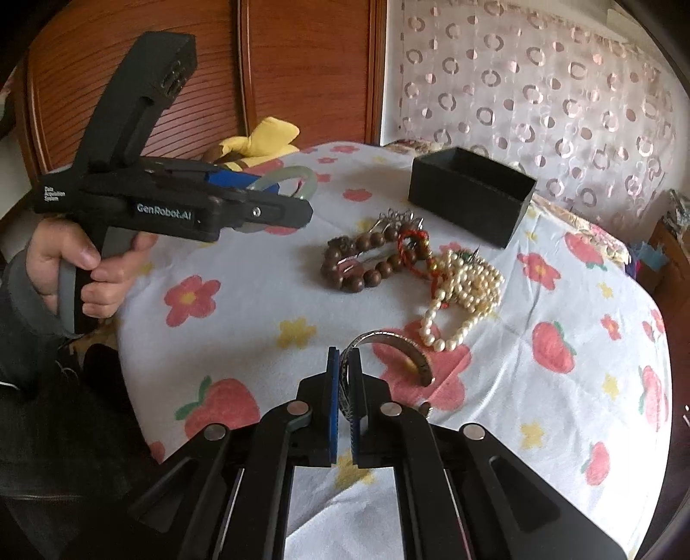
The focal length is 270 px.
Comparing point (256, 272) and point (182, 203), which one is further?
point (256, 272)

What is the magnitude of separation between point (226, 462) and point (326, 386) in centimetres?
4.5

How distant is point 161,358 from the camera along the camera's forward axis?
0.151 meters

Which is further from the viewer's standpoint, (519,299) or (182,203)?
(519,299)

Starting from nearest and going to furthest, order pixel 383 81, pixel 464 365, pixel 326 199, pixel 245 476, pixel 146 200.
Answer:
pixel 245 476, pixel 146 200, pixel 464 365, pixel 326 199, pixel 383 81

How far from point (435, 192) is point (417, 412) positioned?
0.247 metres

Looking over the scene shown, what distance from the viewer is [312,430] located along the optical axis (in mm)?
74

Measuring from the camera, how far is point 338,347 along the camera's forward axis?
165mm

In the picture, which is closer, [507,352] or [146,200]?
[146,200]

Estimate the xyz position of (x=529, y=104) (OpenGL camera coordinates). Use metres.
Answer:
(1.293, 1.297, -1.154)

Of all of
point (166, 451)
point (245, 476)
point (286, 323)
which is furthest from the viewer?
point (286, 323)

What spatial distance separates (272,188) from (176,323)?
0.134 meters

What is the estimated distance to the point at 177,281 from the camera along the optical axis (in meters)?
0.205

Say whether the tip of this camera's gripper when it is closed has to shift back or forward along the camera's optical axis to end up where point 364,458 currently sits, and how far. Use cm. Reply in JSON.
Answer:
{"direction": "back", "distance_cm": 6.2}

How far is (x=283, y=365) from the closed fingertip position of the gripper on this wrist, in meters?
0.047

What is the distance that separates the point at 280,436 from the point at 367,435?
1.03 inches

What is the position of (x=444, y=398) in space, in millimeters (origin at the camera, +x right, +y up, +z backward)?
(60, -64, -140)

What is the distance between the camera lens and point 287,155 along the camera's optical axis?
1.412ft

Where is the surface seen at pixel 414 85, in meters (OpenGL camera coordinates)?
(0.577, 1.676, -1.631)

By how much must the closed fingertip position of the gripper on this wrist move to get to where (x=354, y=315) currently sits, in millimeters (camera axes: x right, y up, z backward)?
(6, 19, -54)

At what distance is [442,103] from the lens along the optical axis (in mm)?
1603

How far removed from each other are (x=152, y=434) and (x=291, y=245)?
193 millimetres

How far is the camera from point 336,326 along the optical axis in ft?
0.578

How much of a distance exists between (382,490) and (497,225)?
0.245 metres

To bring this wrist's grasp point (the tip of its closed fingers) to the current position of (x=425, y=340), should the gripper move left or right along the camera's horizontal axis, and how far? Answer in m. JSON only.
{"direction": "right", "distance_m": 0.052}

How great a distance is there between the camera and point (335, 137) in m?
1.095

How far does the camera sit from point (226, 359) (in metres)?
0.156
